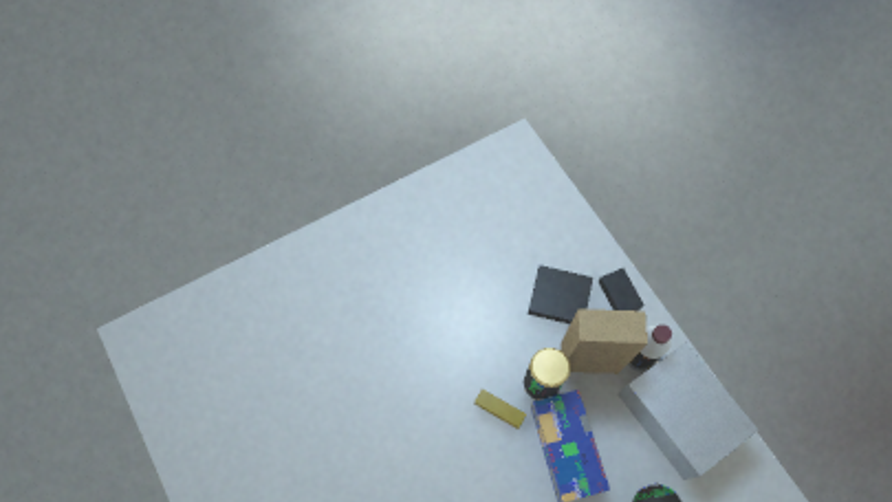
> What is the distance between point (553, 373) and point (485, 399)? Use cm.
~15 cm
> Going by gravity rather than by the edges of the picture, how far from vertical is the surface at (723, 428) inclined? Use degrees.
~90 deg
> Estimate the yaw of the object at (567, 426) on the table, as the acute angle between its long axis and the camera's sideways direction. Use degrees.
~77 deg
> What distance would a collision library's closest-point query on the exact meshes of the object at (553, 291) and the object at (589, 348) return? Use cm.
~3 cm
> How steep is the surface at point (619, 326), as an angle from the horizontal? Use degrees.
~0 deg
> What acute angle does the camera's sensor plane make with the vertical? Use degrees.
~64 deg
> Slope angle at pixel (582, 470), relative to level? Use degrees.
~0 deg
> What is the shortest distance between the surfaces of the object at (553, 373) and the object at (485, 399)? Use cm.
~3 cm
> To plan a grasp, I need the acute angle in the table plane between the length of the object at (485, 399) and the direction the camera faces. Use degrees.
~56 deg
